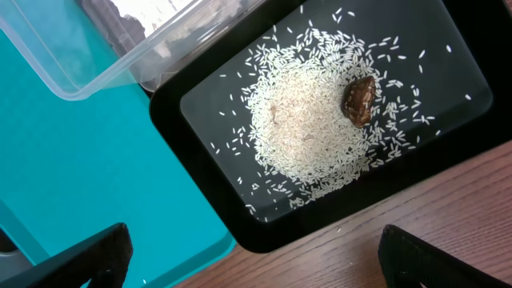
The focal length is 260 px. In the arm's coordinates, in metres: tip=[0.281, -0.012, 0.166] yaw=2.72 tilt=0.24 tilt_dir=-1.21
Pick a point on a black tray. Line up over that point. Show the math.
Black tray: pixel (474, 137)
Going straight down, the gripper lands at: (284, 135)
Gap right in the picture: about 0.159 m
Gap up in the picture: about 0.009 m
Picture right, in the arm's axes = (cos(yaw), sin(yaw)) = (cos(2.72), sin(2.72)) = (-0.912, 0.409)
Picture up, in the arm's axes = (-sin(yaw), cos(yaw)) = (-0.409, -0.912)
Move = gap right * picture right + gap up * picture up = 0.159 * (-0.912, 0.409) + 0.009 * (-0.409, -0.912) = (-0.149, 0.057) m
New position = tip + move = (0.281, -0.012) + (-0.149, 0.057) = (0.132, 0.045) m
Length of the move = sqrt((-0.149)^2 + 0.057^2) = 0.160 m
Lined up before moving (within 0.02 m)? 0.160 >= 0.02, so no
